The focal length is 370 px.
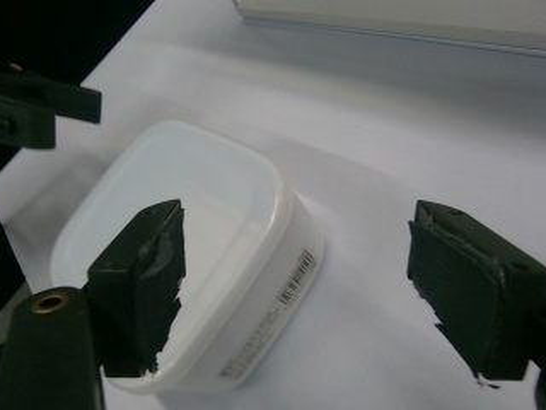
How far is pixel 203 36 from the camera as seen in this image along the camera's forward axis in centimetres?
37.3

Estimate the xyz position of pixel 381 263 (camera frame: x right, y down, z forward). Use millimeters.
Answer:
(53, 29, 184)

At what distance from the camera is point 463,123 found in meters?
0.200

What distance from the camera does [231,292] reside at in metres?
0.139

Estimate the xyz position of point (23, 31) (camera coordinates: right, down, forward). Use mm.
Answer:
(-606, -420, 878)

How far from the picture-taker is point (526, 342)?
0.062m

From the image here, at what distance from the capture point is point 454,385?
14.7cm

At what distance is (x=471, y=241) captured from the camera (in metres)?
0.070

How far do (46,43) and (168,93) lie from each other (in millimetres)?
786

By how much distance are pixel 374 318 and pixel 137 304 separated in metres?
0.132

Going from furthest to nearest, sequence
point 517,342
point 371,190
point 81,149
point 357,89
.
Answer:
point 81,149, point 357,89, point 371,190, point 517,342

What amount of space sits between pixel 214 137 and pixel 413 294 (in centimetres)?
12.0

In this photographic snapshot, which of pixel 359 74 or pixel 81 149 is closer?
pixel 359 74

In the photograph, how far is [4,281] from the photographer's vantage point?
117.2 cm

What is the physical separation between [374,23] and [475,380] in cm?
21.9

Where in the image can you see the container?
(191, 248)

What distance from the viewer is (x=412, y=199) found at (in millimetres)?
193

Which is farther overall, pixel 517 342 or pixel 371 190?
pixel 371 190
